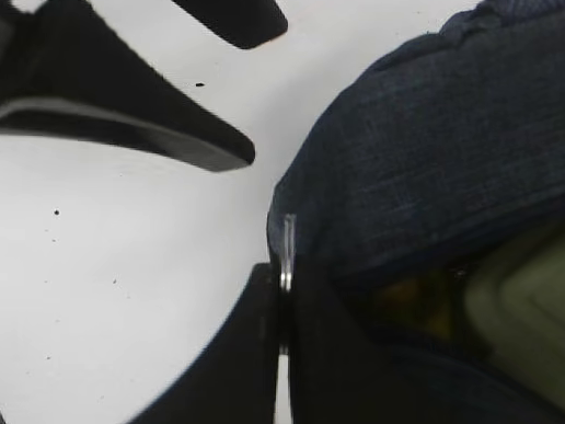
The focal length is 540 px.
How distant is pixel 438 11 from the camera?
0.42 meters

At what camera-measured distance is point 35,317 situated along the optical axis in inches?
12.65

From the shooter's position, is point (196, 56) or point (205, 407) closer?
point (205, 407)

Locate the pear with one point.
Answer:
(419, 304)

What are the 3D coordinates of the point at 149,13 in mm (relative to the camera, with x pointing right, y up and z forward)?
(-115, 172, 459)

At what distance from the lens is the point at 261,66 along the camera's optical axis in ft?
1.35

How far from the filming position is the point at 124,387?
29.4cm

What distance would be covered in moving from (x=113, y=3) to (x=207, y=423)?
478mm

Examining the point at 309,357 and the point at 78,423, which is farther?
the point at 78,423

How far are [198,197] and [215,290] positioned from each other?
6.7 centimetres

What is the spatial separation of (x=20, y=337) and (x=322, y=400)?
0.960 feet

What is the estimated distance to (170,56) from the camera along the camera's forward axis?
0.43 metres

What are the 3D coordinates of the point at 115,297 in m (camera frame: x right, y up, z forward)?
(-0.098, -0.050, 0.322)

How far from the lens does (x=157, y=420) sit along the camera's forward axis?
67mm

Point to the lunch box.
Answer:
(562, 314)

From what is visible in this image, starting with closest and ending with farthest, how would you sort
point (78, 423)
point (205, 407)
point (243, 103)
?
point (205, 407)
point (78, 423)
point (243, 103)

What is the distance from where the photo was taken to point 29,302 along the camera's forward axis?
326mm

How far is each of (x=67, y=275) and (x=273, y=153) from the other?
14.9 cm

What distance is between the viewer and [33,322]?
12.57 inches
